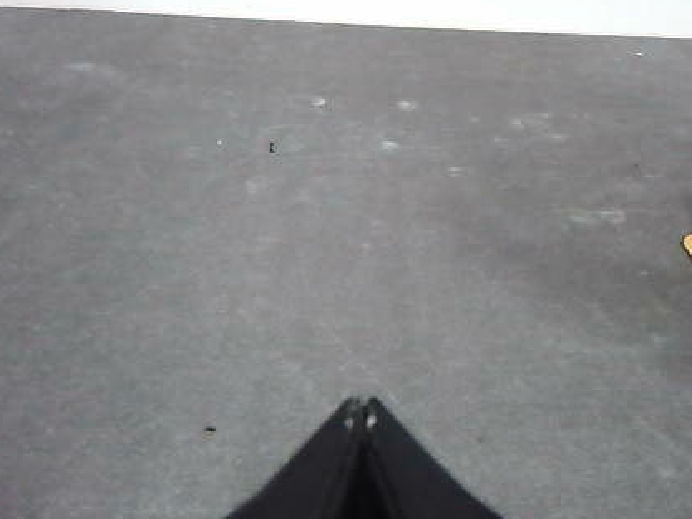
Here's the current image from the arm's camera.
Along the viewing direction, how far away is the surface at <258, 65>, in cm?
60.4
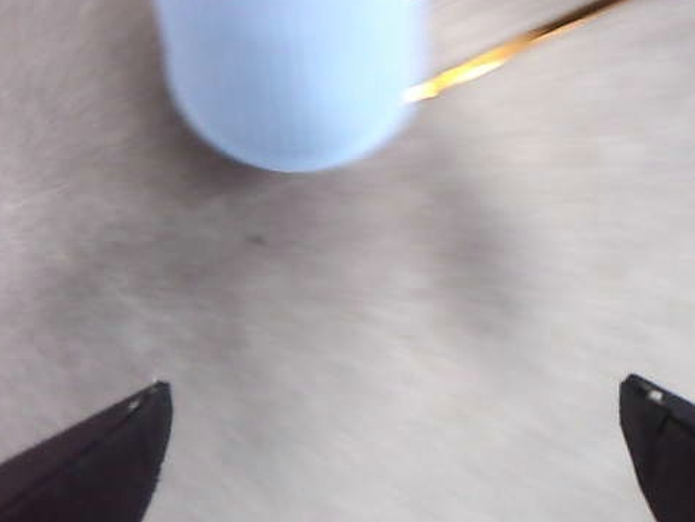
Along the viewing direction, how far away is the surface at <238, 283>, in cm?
26.2
